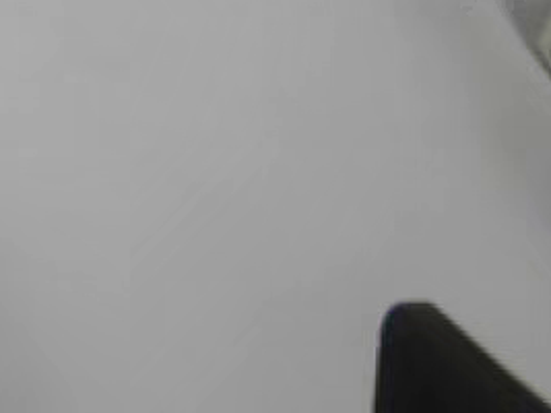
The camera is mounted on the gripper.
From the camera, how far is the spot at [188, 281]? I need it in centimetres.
Its depth is about 40.5 centimeters.
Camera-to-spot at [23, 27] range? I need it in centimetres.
Its depth is about 47.3 centimeters.
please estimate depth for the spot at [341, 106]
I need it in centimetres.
Estimated at 47.4 centimeters.
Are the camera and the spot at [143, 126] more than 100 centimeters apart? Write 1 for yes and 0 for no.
0
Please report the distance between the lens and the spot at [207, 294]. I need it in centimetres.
Estimated at 40.3 centimeters.
